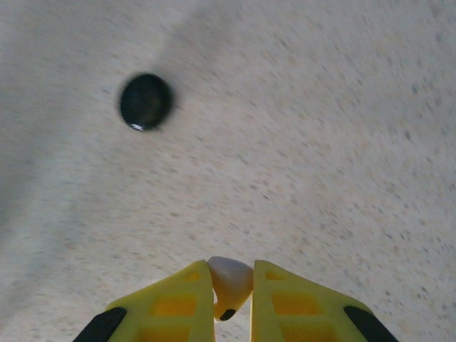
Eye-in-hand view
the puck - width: 1.8 inches
